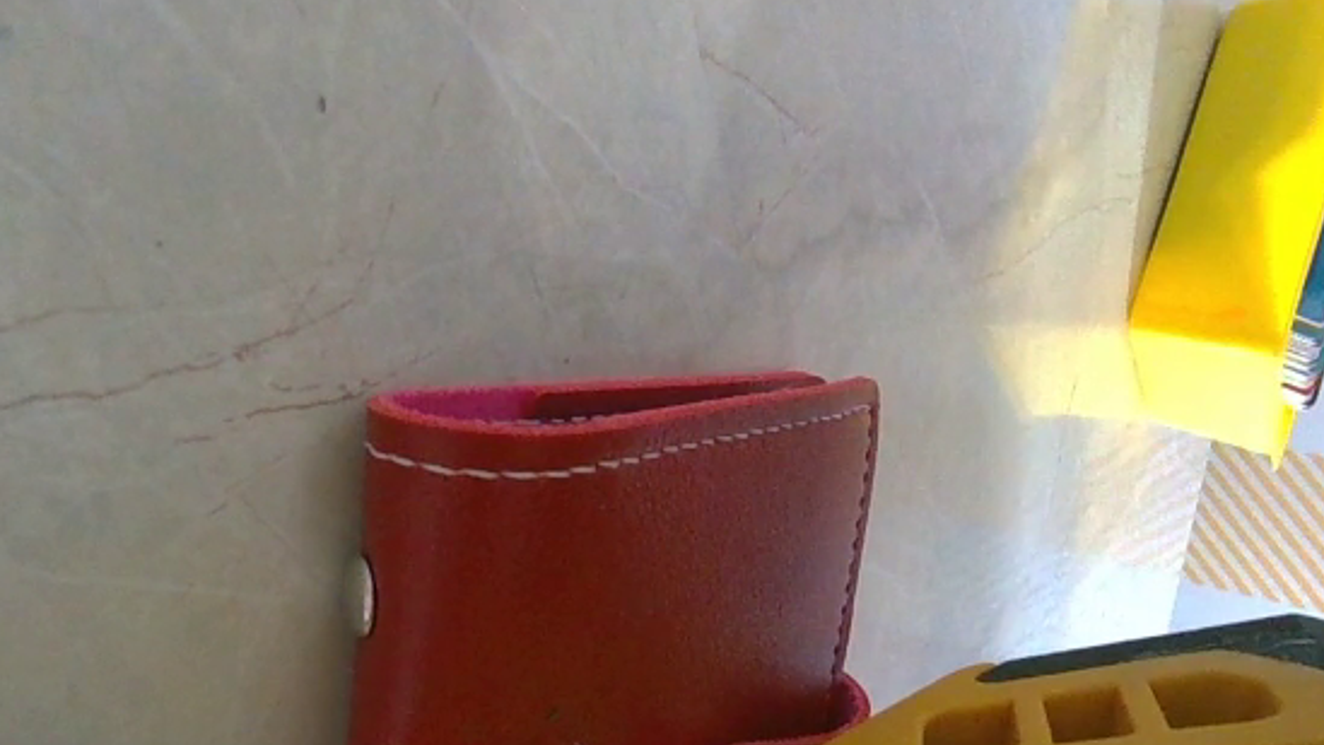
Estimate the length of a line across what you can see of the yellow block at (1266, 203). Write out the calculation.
True span ≈ 4.0 cm
Opposite edges: (1175, 182), (1323, 216)
Span in the image = √((1323 - 1175)² + (216 - 182)²) = 152 px
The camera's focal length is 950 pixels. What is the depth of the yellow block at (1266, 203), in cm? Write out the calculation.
Depth = focal length · true span / span in the image = 950 · 4.0 / 152 = 25.0 cm
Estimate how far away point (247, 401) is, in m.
0.07
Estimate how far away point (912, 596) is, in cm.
18.8
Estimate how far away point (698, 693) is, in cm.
10.0
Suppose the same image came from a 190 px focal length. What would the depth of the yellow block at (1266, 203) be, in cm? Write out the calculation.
Depth = focal length · true span / span in the image = 190 · 4.0 / 152 = 5.0 cm
